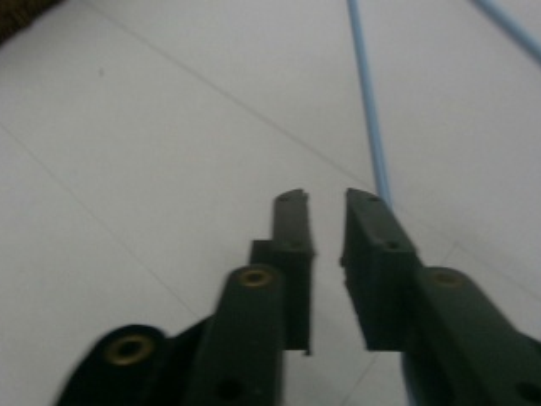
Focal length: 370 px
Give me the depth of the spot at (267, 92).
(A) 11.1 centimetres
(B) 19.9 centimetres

B

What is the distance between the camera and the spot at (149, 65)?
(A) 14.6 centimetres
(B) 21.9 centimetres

B

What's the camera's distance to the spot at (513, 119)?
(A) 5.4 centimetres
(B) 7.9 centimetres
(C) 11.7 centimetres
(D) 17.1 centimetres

D

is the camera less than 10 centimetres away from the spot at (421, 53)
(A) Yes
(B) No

B

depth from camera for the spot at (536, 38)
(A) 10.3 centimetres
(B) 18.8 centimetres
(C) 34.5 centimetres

B

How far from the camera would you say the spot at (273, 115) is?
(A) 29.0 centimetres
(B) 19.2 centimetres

B

